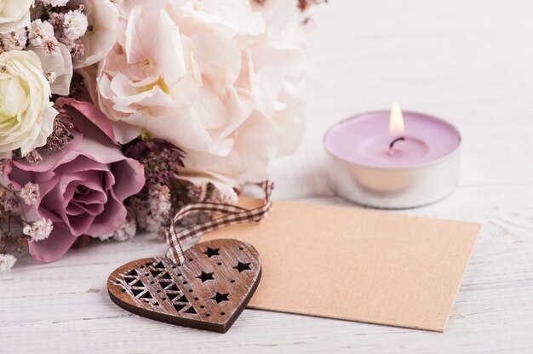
Query: what depth is pixel column 356, row 256 at
I need it in centimeters.
Result: 33.7
Query: Give me the depth of the lit tealight candle. I need it in centimeters.
Result: 36.7
Query: What is the distance between the camera and pixel column 261, row 86? I need it in centimeters.
Result: 36.2
Query: Estimate how far the lit tealight candle at column 392, row 159 lies from the pink rose at column 79, row 183 in the physical scene. I need it in centimeters.
Result: 9.1
Query: Find the distance between the purple candle wax and the camera. I need it in centimeters.
Result: 37.9
Query: distance camera the pink rose at column 79, row 183
I need it in centimeters.
Result: 33.3
